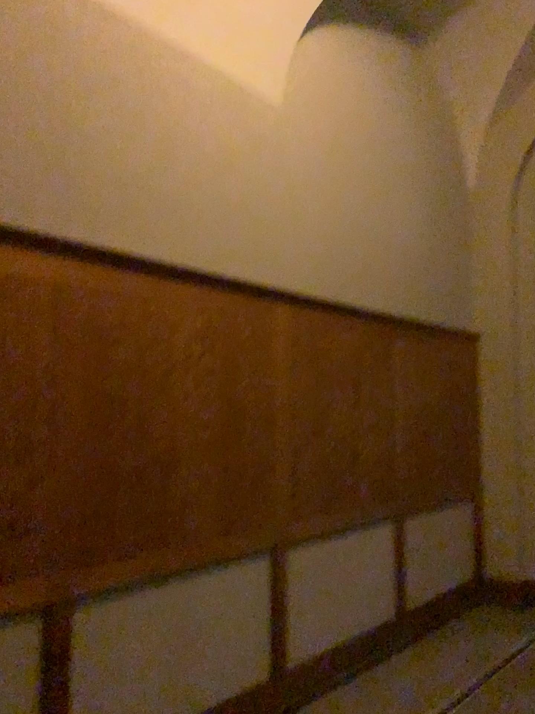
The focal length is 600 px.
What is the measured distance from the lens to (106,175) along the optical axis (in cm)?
249

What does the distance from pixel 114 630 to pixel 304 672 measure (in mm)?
1293

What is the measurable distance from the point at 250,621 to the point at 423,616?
1790 mm

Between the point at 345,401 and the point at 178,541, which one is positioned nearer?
the point at 178,541

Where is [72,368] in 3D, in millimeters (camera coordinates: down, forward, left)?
(73, 2305, 750)

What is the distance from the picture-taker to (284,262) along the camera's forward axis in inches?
131

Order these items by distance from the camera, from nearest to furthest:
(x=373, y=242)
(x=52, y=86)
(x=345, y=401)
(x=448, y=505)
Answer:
(x=52, y=86) → (x=345, y=401) → (x=373, y=242) → (x=448, y=505)

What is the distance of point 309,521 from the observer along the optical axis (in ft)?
11.0

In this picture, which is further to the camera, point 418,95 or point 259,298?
point 418,95

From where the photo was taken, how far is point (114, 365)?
244 centimetres

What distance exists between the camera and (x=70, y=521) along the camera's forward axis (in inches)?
89.4

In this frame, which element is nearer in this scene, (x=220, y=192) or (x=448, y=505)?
(x=220, y=192)

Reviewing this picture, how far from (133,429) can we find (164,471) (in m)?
0.25

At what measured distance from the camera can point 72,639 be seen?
2262 mm

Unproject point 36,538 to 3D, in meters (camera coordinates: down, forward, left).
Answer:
(0.69, 2.17, 0.84)

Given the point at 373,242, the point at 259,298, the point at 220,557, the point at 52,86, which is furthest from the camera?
the point at 373,242

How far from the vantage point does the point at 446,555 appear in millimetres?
4574

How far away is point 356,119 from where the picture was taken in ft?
13.0

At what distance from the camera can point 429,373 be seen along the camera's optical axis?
4.43 meters

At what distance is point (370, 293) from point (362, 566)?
174 cm

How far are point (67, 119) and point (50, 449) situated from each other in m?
1.29

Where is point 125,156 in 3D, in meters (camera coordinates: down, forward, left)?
(-0.83, 2.57, 0.61)

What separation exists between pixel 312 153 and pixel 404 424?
6.23 feet
